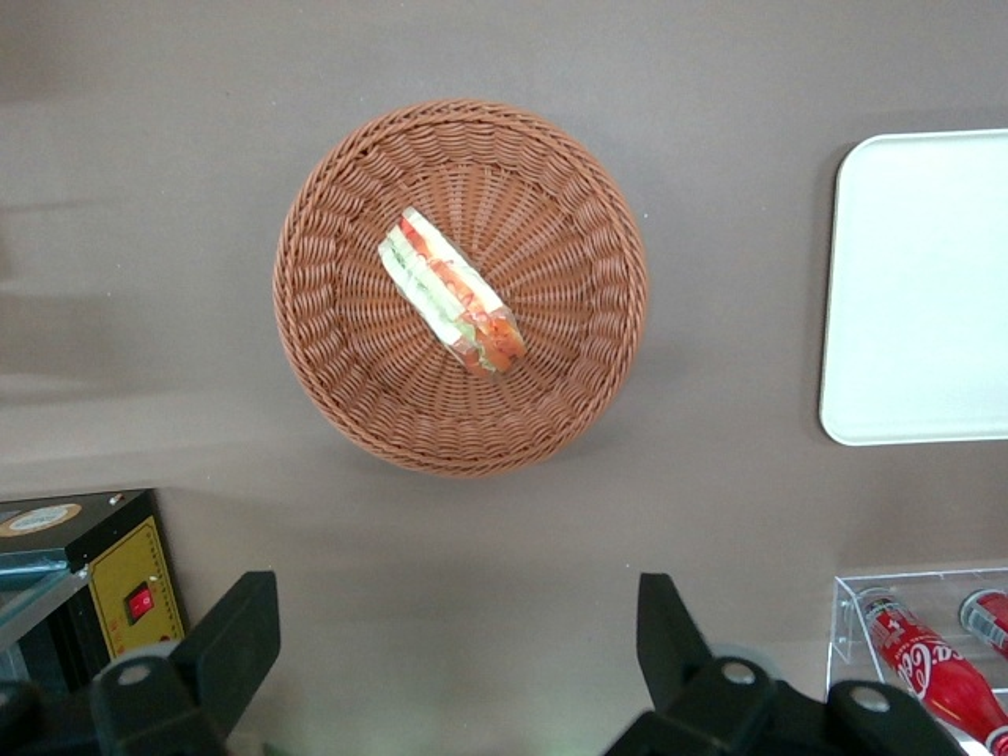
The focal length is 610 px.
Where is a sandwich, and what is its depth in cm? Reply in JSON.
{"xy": [451, 292], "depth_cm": 42.4}
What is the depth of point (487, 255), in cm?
51.0
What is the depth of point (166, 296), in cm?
53.2
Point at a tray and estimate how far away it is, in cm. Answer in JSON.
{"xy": [920, 284], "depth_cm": 52.4}
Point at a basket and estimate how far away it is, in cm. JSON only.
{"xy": [339, 394], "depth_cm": 50.6}
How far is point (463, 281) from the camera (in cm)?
42.4
